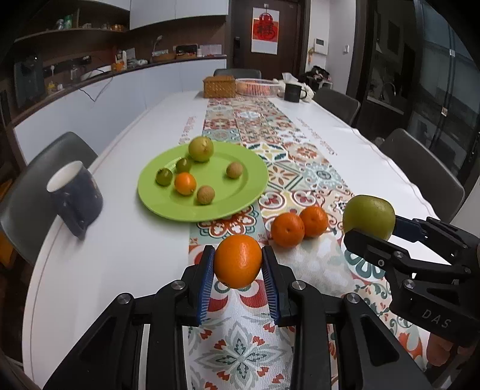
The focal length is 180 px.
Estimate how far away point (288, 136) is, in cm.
46.5
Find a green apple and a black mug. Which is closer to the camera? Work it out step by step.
Green apple: at (200, 148), depth: about 31.6 cm
Black mug: at (292, 92), depth: about 77.9 cm
Depths: 31.6 < 77.9
Answer: green apple
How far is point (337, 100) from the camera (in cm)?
73.3
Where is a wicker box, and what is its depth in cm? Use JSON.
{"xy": [219, 86], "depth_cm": 75.8}
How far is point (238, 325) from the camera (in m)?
0.15
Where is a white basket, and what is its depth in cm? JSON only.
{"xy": [256, 87], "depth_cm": 80.5}
